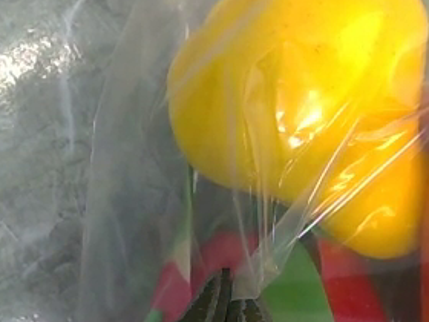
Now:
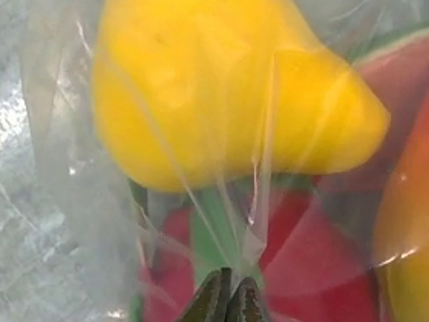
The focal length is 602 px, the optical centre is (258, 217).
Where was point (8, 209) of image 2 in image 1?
out of view
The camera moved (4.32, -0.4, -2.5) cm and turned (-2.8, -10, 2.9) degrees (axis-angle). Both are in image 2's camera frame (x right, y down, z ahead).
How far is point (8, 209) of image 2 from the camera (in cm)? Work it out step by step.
Match in image 1: out of view, so can't triangulate
Depth by eye ≈ 23.2 cm
